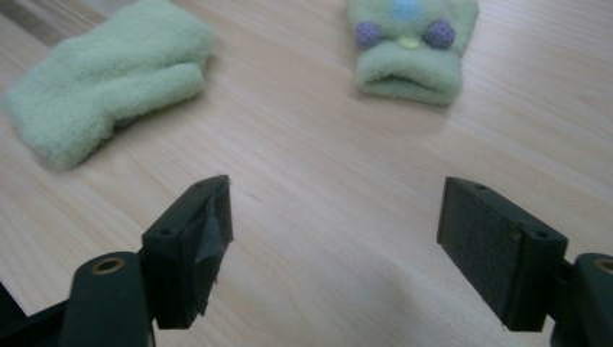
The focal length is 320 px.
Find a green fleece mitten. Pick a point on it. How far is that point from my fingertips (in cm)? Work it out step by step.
Where the fingertips would meet: pixel (330, 191), depth ≈ 11.2 cm
Green fleece mitten: pixel (120, 71), depth ≈ 20.3 cm
Ahead = object depth − fingertip depth = 20.3 − 11.2 = 9.1 cm
Right of the fingertips ≈ -12.9 cm
Down from the fingertips ≈ -7.3 cm
Total distance = √(ahead² + right² + down²) = √(9.1² + (-12.9)² + (-7.3)²) = 17.4 cm
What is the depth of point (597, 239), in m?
0.132
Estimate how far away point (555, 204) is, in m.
0.140
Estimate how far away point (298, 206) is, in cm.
14.9
